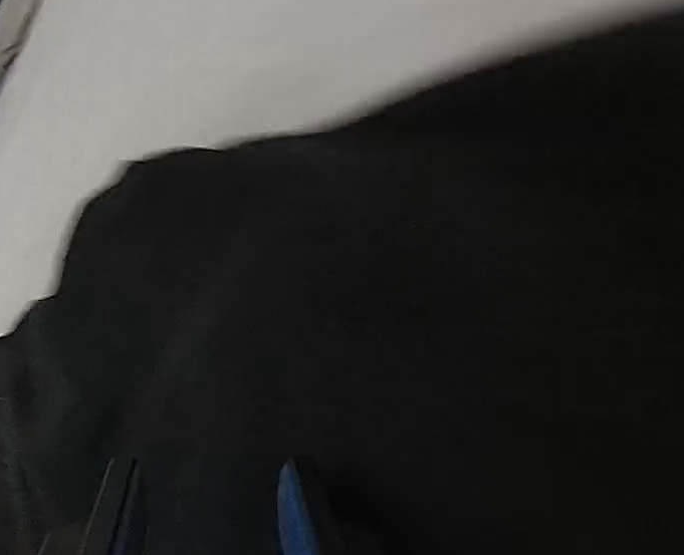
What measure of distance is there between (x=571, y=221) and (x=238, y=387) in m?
0.099

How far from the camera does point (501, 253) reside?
0.439 feet

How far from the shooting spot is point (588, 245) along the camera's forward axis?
0.122m

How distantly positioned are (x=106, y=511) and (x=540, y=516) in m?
0.085

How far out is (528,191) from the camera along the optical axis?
13.3 cm

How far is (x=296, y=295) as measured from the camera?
16.9 centimetres

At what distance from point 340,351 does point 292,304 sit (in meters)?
0.021

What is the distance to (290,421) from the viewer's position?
15.8 cm

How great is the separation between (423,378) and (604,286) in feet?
0.155

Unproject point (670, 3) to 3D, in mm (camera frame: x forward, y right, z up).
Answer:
(122, 82, 65)

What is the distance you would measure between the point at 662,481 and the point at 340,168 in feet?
0.384

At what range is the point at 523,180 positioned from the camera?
135 mm

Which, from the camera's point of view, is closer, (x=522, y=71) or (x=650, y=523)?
(x=650, y=523)

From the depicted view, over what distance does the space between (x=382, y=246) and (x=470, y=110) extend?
0.135ft

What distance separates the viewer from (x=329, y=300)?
163mm

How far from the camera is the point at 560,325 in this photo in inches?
4.82

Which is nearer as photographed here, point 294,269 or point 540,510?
point 540,510

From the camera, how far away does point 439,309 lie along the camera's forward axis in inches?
5.62

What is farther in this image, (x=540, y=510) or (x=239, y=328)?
(x=239, y=328)

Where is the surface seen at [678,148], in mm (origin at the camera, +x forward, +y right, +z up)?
(112, 71, 27)

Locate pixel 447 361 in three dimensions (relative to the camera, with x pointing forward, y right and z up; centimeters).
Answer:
(13.9, 2.4, -1.9)
